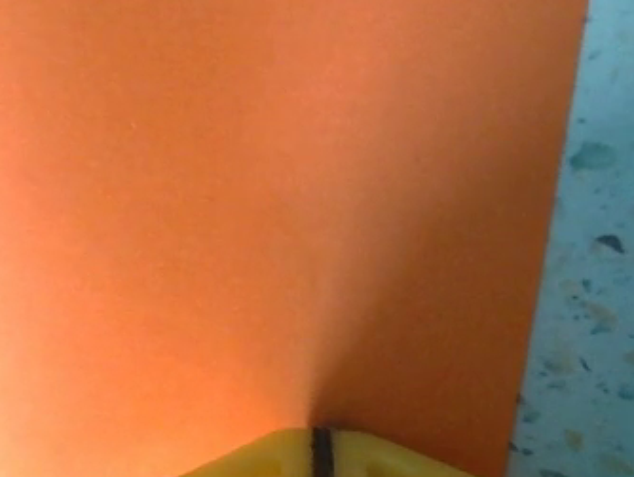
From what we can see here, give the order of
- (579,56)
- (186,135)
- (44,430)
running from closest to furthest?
(579,56) < (186,135) < (44,430)

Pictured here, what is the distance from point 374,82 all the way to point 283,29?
11 millimetres

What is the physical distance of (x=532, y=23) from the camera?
0.064 meters

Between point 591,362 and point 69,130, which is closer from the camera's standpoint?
point 591,362

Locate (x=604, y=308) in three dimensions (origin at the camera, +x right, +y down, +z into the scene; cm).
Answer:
(2.7, 0.7, 7.1)

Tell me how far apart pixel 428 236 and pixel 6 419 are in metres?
0.089

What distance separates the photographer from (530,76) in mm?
66

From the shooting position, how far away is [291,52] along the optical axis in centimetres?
7.5

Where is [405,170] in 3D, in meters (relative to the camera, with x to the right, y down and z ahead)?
(0.009, -0.007, 0.074)

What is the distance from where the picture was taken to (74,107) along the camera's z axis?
9.3 centimetres

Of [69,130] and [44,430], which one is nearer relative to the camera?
[69,130]

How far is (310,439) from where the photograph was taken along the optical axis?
87 millimetres

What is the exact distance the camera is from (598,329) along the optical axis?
7.2 cm

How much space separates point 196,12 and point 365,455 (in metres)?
0.052

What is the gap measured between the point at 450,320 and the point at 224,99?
3.4 centimetres

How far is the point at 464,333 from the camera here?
0.256 ft

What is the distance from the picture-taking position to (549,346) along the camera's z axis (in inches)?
2.95

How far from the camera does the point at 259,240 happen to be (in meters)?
0.085

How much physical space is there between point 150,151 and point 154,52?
0.47 inches

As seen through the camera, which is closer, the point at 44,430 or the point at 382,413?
the point at 382,413

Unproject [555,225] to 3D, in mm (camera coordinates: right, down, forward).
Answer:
(23, -1, 70)

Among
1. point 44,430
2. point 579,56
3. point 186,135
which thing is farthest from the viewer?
point 44,430

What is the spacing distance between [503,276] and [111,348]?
5.8 centimetres
